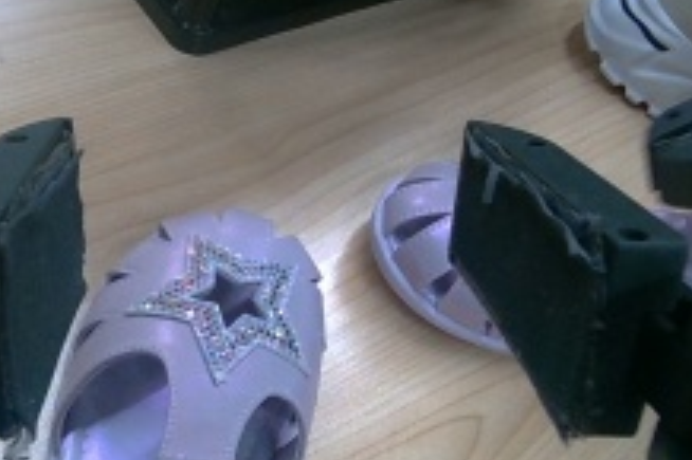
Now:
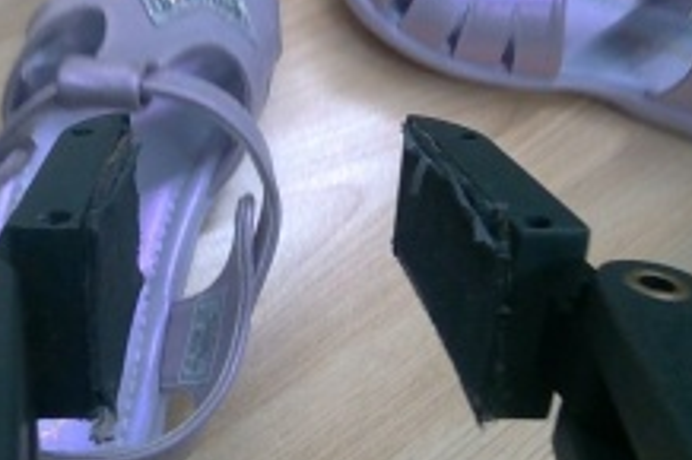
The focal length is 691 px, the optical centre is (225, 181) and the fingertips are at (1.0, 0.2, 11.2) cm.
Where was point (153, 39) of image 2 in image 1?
[217, 406]
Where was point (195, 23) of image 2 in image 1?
[252, 374]
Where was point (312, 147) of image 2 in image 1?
[351, 435]
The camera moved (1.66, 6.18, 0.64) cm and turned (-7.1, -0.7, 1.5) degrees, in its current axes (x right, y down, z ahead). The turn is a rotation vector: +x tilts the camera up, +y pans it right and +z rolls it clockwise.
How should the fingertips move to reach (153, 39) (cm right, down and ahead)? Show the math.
Same point in image 1: (217, 406)
Lens distortion: small
With the camera's turn undone = (217, 406) rotated by (7.1, 0.7, -1.5) degrees = (230, 315)
Parallax in y = 315 - 39 = 276 px
Pixels from centre = 315 - 181 = 134 px
Depth = (focal length * move down - pixels from centre * move ahead) / parallax = (691 * 6.18 - 134 * 0.64) / 276 = (4270.38 - 85.76) / 276 = 4184.62 / 276 = 15.2 cm
Right of the camera = (x - centre x) * depth / focal length = (153 - 225) * 15.2 / 691 = -1.6 cm
Down from the camera = (y - centre y) * depth / focal length = (39 - 181) * 15.2 / 691 = -3.1 cm
Offset = (right, down, depth) - fingertips = (-1.6, -3.1, 15.2) - (1.0, 0.2, 11.2) = (-2.6, -3.3, 4.0) cm
Between the fingers? no
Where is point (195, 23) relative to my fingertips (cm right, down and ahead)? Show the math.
Same point in image 1: (252, 374)
Lens distortion: small
With the camera's turn undone = (252, 374) rotated by (7.1, 0.7, -1.5) degrees = (263, 284)
Parallax in y = 284 - 23 = 261 px
Pixels from centre = 284 - 181 = 103 px
Depth = (focal length * move down - pixels from centre * move ahead) / parallax = (691 * 6.18 - 103 * 0.64) / 261 = (4270.38 - 65.92) / 261 = 4204.46 / 261 = 16.1 cm
Right of the camera = (x - centre x) * depth / focal length = (195 - 225) * 16.1 / 691 = -0.7 cm
Down from the camera = (y - centre y) * depth / focal length = (23 - 181) * 16.1 / 691 = -3.7 cm
Offset = (right, down, depth) - fingertips = (-0.7, -3.7, 16.1) - (1.0, 0.2, 11.2) = (-1.7, -3.9, 4.9) cm
Between the fingers? no
